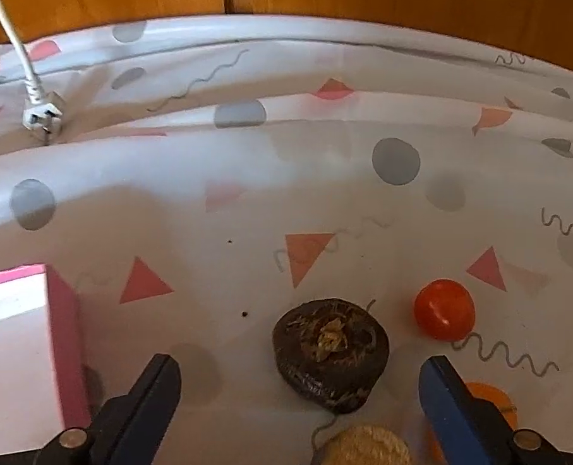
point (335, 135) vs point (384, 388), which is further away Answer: point (335, 135)
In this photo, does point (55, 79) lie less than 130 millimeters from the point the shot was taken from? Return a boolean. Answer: false
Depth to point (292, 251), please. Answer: 197 millimeters
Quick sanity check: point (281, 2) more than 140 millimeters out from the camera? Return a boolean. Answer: true
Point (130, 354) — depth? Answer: 160 millimeters
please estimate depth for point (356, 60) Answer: 274 millimeters
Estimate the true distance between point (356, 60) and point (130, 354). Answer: 251 millimeters
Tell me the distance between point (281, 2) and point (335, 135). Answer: 158 millimeters
